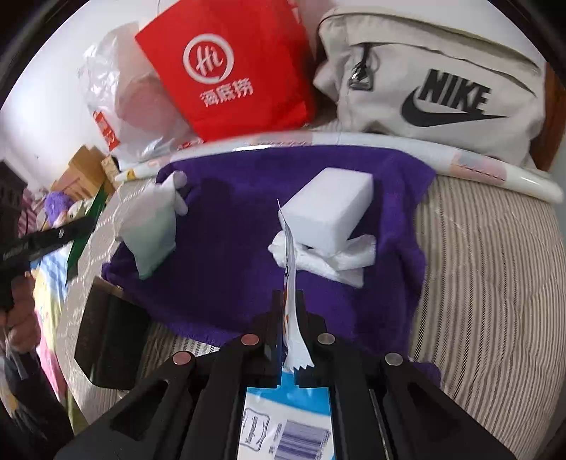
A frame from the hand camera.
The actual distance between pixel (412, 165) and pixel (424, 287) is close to 0.116 meters.
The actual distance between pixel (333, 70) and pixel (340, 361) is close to 0.309 meters.
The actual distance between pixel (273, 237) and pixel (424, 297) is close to 0.154 meters.
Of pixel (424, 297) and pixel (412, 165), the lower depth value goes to pixel (424, 297).
